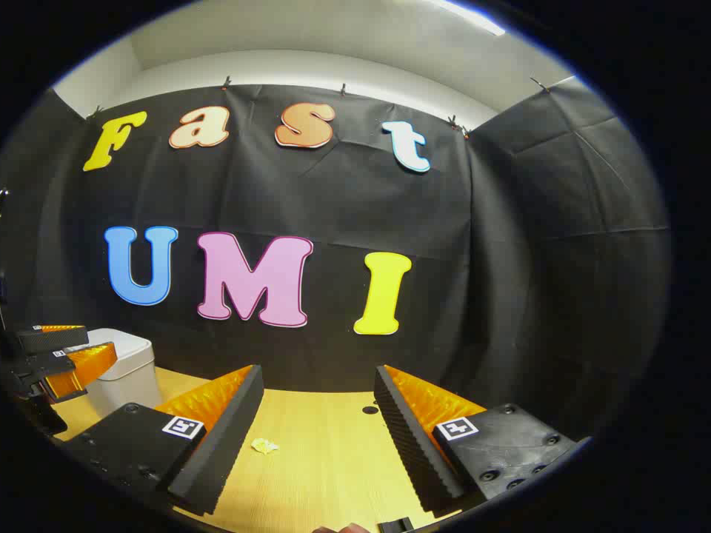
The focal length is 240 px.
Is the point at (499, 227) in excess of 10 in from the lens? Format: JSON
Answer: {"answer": true}
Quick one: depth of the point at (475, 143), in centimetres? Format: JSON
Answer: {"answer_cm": 76}
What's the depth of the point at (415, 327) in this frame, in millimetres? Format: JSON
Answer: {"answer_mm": 831}
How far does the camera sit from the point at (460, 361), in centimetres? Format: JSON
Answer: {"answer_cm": 82}
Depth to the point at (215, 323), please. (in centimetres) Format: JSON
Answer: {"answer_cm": 67}
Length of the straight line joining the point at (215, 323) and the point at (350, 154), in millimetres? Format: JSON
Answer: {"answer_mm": 812}
